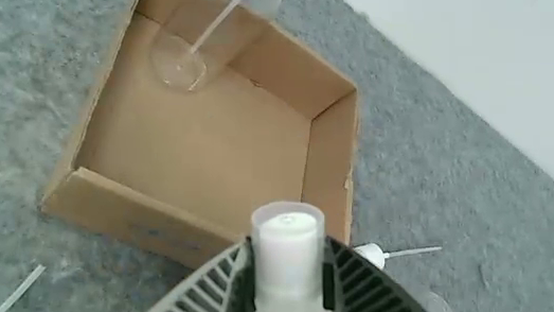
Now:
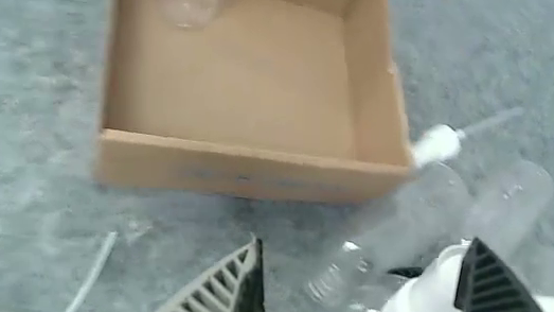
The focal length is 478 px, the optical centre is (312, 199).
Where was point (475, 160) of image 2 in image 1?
hidden
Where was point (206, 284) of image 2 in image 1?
on the gripper
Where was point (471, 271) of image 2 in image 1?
on the gripper
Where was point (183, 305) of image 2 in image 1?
on the gripper
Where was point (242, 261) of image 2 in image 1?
on the gripper
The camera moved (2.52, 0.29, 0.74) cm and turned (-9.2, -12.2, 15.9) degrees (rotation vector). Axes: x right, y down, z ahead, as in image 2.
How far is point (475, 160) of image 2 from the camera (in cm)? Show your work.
In image 1: hidden, so can't triangulate
Depth by eye: about 27.7 cm
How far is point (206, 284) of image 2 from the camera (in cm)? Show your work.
In image 1: it moves with the camera, so can't triangulate
Depth by eye: about 11.4 cm
